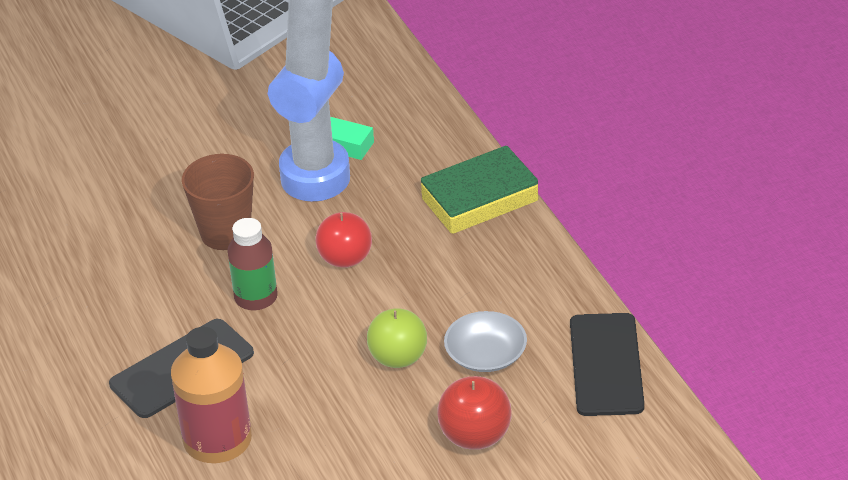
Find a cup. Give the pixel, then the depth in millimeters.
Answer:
[219,196], 2437 millimeters

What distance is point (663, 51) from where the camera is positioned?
3.68m

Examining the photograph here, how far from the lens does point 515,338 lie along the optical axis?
7.478 feet

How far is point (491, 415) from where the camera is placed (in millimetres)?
2139

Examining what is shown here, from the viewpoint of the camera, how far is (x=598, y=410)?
2.20 m

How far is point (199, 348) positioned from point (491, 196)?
0.45 m

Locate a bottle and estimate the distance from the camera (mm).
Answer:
(211, 399), 2122 mm

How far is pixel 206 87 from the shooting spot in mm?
2633

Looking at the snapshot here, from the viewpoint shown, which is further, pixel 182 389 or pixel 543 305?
pixel 543 305

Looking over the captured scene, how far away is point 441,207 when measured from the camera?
241.7cm

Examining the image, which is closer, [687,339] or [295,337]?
[295,337]

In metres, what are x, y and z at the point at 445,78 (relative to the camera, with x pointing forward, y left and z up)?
(2.625, -0.026, 0.194)

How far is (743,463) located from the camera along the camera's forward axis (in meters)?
2.15

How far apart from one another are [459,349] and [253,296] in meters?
0.23

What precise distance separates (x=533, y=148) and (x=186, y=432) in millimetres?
1438

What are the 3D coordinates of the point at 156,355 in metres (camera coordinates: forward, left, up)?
(2.287, 0.279, -0.121)

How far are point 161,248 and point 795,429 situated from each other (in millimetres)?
1041

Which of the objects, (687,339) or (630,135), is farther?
(630,135)

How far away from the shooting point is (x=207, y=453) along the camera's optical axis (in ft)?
7.13
